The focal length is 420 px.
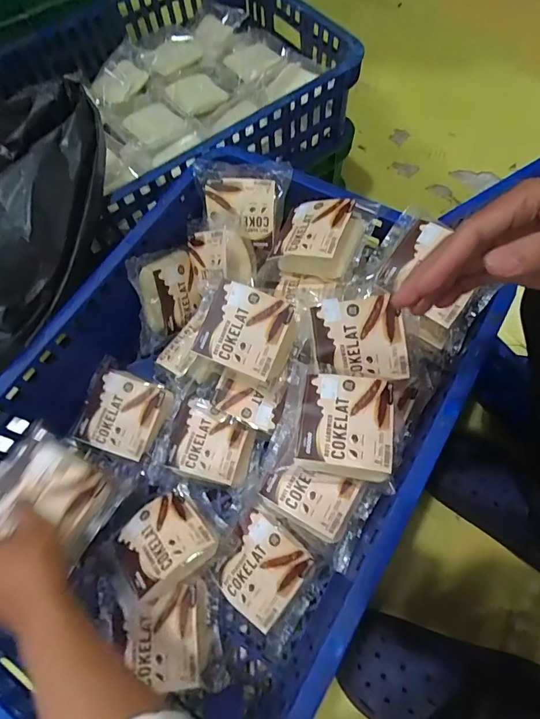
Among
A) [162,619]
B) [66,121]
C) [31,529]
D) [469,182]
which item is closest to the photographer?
[31,529]

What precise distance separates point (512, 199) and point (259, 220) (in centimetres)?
34.1

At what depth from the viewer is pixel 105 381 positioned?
0.529 m

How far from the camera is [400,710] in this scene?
49.8 cm

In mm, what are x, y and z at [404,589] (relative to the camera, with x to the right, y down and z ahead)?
(187, 319, 589)

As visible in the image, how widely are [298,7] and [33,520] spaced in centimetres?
82.1

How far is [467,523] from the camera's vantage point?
615mm

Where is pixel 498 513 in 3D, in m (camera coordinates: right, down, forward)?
(0.308, 0.208, 0.572)

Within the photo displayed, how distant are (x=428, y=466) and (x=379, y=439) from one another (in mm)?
49

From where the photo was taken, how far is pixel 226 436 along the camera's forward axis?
0.502 m

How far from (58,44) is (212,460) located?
758 millimetres

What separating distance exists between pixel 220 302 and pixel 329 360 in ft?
0.446

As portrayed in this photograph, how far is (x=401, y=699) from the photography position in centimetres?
49.7

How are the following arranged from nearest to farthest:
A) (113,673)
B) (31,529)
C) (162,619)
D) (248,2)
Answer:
(113,673) < (31,529) < (162,619) < (248,2)

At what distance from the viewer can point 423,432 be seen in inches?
16.84

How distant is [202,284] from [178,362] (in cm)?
12.1

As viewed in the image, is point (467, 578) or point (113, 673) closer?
point (113, 673)

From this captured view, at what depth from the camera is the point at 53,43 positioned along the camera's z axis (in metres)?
0.723

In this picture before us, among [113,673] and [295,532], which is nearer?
[113,673]

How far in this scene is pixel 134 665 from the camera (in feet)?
1.345

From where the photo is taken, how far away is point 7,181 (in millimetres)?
460

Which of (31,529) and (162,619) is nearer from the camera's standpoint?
(31,529)

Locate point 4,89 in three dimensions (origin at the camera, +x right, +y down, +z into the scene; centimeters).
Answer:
(-44.1, -44.9, 70.5)
